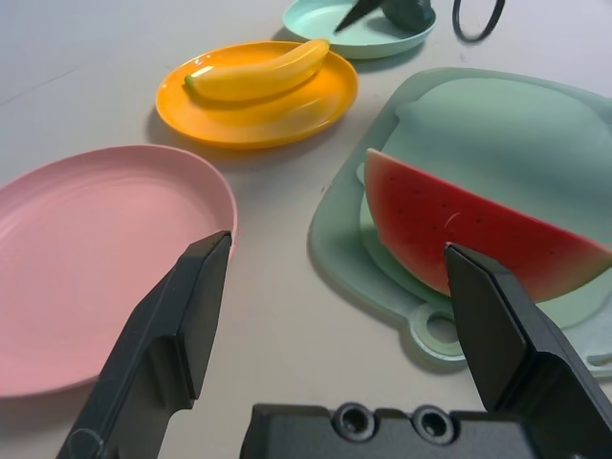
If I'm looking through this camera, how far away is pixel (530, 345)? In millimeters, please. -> Approximately 79 mm
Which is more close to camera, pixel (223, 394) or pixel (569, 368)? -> Pixel (569, 368)
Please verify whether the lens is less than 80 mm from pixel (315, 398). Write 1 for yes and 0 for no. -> 0
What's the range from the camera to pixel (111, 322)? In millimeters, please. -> Approximately 228 mm
